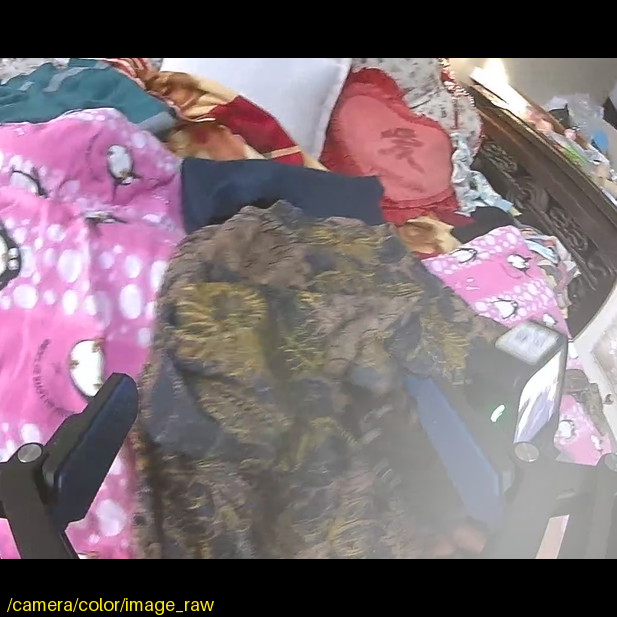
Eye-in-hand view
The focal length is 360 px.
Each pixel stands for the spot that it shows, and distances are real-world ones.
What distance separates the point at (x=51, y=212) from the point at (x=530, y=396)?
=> 32.2 cm.
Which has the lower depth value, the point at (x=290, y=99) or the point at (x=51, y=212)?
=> The point at (x=51, y=212).
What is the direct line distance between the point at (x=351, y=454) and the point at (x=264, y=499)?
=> 8.4 cm.
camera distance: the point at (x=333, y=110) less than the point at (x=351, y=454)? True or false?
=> False.
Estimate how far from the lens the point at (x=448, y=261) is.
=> 64.1 cm.
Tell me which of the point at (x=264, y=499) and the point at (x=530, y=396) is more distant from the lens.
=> The point at (x=264, y=499).
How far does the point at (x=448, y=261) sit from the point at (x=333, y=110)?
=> 43.1 cm.
